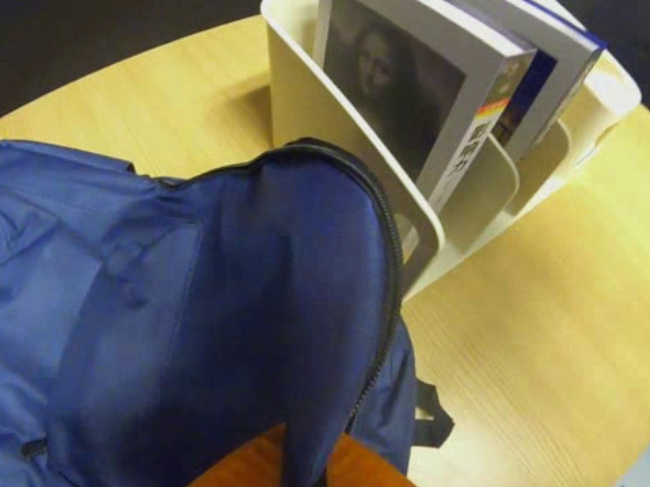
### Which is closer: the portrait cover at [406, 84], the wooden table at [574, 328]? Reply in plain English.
Looking at the portrait cover at [406, 84] and the wooden table at [574, 328], the camera sits closer to the portrait cover.

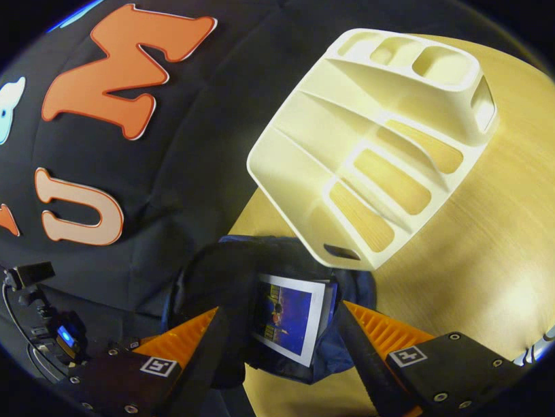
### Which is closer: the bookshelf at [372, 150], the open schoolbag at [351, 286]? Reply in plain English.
Looking at the bookshelf at [372, 150] and the open schoolbag at [351, 286], the camera sits closer to the open schoolbag.

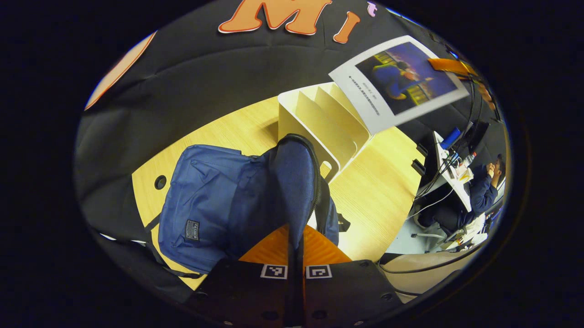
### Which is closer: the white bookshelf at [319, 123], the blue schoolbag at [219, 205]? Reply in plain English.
Looking at the white bookshelf at [319, 123] and the blue schoolbag at [219, 205], the camera sits closer to the blue schoolbag.

